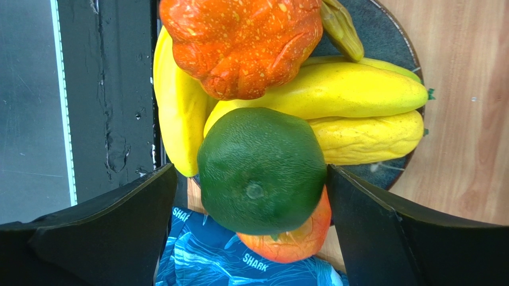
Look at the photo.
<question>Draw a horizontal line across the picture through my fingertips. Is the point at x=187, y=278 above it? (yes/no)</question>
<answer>no</answer>
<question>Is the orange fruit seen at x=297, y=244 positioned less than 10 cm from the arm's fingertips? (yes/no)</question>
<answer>yes</answer>
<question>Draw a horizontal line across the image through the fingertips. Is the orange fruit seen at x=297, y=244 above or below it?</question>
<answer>below</answer>
